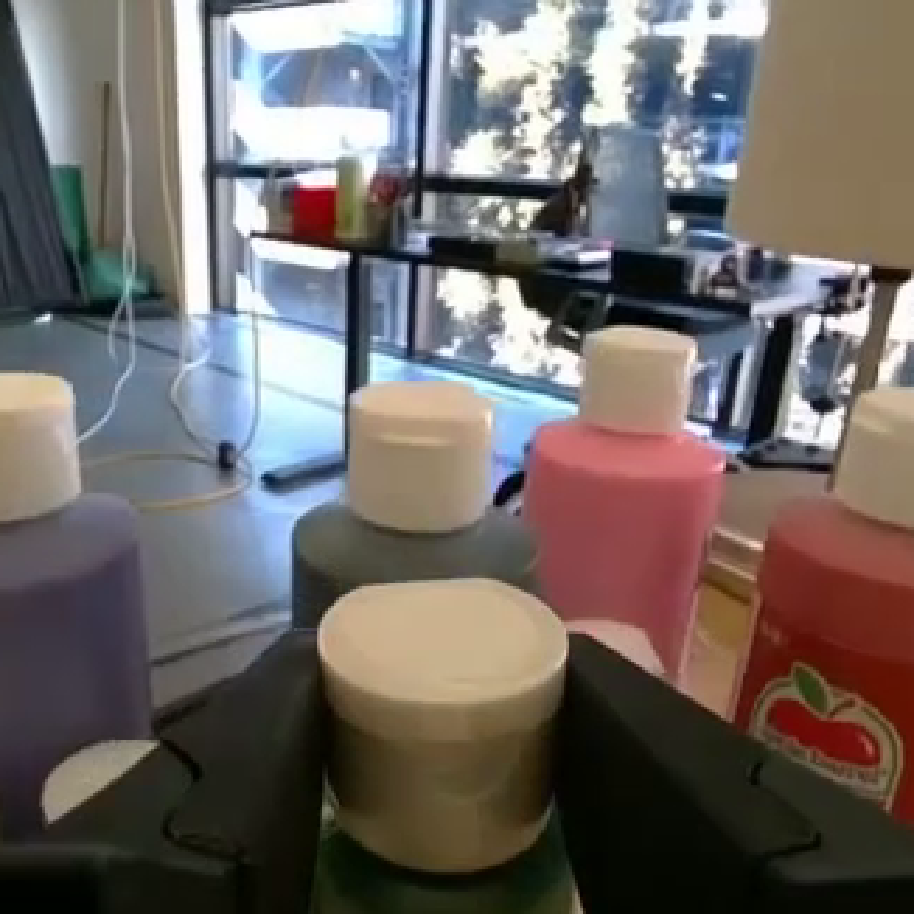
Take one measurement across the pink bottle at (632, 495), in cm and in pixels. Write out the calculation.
Real size ≈ 4.7 cm
Edges: (529, 473), (715, 514)
Size in the image = sqrt((715 - 529)^2 + (514 - 473)^2) = 190 px
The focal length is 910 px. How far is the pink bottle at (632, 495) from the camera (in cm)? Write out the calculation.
Distance = focal length * real size / size in the image = 910 * 4.7 / 190 = 22.5 cm
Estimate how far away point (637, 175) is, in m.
2.963
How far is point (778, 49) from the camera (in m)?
0.401
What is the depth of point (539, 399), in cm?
378.2
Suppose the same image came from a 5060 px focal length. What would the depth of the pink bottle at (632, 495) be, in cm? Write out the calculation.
Distance = focal length * real size / size in the image = 5060 * 4.7 / 190 = 125.2 cm
